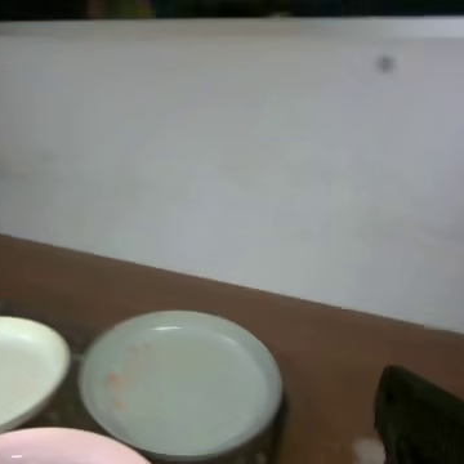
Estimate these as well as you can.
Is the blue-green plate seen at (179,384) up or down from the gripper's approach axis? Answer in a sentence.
You'd move down.
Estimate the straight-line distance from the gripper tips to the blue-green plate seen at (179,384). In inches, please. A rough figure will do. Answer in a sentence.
That's about 14 in.
